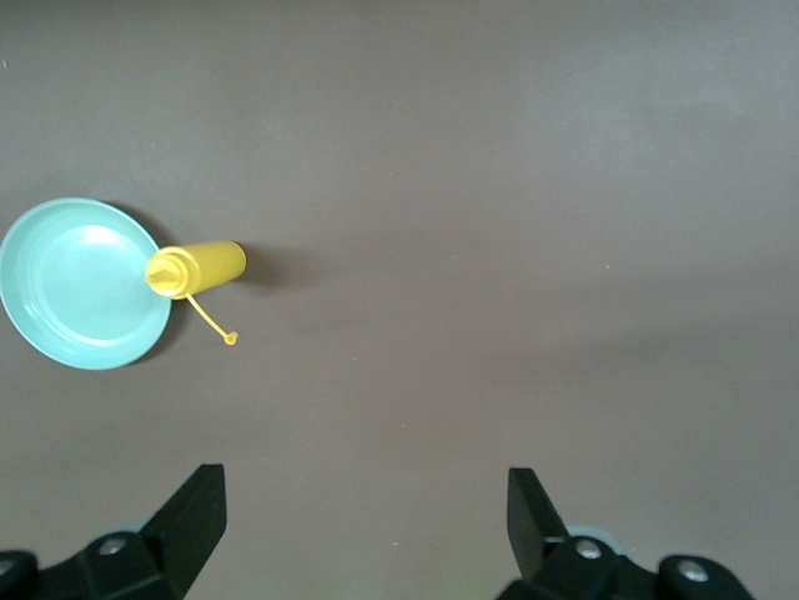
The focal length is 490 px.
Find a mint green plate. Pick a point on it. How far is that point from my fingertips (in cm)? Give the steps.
Where the fingertips would meet: at (370, 478), depth: about 16.4 cm
Mint green plate: at (79, 299), depth: about 57.4 cm
Forward = object depth - fingertip depth = 57.4 - 16.4 = 41.0 cm
Right of the fingertips: about -37.7 cm
Down from the fingertips: about -6.3 cm
Distance = sqrt(forward^2 + right^2 + down^2) = sqrt(41.0^2 + (-37.7)^2 + (-6.3)^2) = 56.1 cm
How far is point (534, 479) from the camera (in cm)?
13.5
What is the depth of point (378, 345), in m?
0.587
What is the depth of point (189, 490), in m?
0.131
